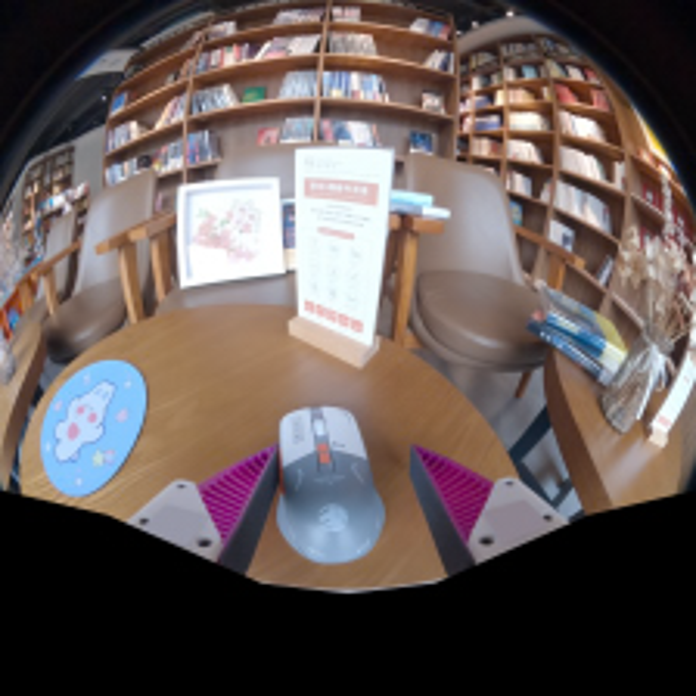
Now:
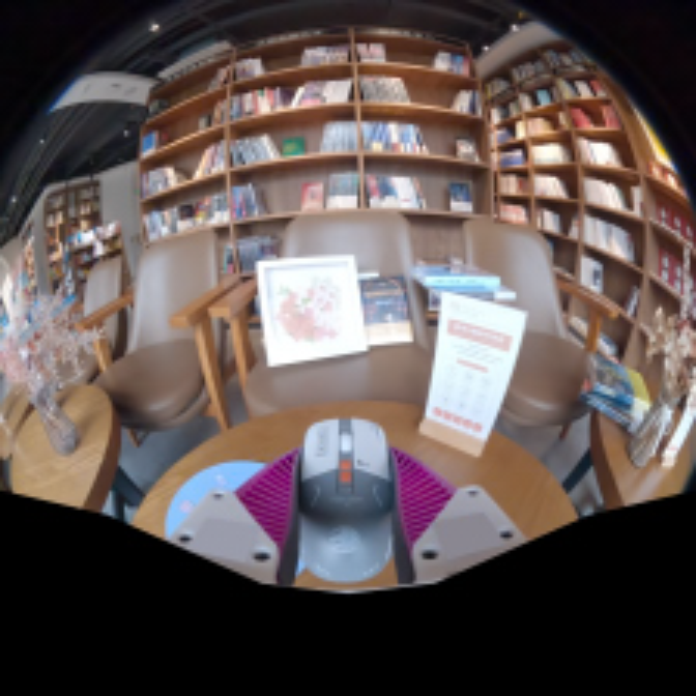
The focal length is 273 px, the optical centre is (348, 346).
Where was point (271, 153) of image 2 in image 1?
[230, 102]
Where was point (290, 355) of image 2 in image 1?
[203, 277]
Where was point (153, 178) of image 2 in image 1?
[118, 134]
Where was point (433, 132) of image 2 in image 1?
[400, 85]
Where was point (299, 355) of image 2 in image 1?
[212, 277]
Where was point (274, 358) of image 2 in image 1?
[188, 280]
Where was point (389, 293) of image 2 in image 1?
hidden
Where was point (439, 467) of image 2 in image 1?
[301, 374]
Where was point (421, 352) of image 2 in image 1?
hidden
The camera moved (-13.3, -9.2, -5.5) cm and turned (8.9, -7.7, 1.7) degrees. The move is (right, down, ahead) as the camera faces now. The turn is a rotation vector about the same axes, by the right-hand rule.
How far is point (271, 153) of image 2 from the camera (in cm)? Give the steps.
Match in image 1: (230, 102)
Lens distortion: too large to triangulate
Depth by eye ≈ 134.9 cm
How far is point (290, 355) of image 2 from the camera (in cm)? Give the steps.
Match in image 1: (203, 277)
Lens distortion: too large to triangulate
Depth by eye ≈ 73.1 cm
